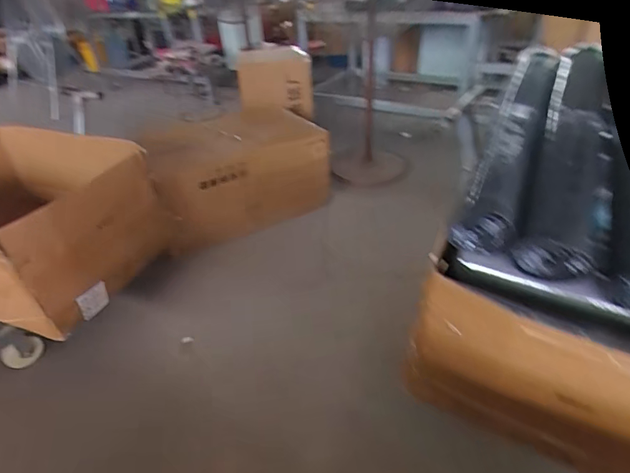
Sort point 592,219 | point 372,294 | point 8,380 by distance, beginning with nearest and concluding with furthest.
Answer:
point 592,219, point 8,380, point 372,294

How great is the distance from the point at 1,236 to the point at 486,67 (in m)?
2.661

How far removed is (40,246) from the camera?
45.14 inches

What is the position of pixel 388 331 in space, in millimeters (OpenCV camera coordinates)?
(384, 495, 2099)

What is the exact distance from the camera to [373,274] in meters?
2.059

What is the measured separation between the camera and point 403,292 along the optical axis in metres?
2.047

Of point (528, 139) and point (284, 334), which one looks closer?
point (528, 139)

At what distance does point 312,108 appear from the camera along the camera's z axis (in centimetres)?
216.8

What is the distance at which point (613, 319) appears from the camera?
740 mm

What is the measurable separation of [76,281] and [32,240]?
178 mm

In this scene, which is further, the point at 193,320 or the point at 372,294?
the point at 372,294

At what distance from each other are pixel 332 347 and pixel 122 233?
1.199 meters

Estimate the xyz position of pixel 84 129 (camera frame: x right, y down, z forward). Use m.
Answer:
(-1.054, -0.489, 1.832)

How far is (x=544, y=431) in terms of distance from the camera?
80.5cm

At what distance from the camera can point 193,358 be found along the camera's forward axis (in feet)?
5.079

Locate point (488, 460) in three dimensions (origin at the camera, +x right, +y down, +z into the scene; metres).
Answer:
(0.416, 0.536, 0.960)

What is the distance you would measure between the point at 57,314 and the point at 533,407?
4.201 feet

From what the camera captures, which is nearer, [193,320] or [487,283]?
[487,283]

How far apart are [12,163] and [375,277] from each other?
6.196 ft

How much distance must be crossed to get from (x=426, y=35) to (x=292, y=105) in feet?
3.575

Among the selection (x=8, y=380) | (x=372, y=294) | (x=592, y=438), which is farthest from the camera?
(x=372, y=294)

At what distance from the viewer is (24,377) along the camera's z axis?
4.707 feet

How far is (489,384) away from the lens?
82.3 centimetres
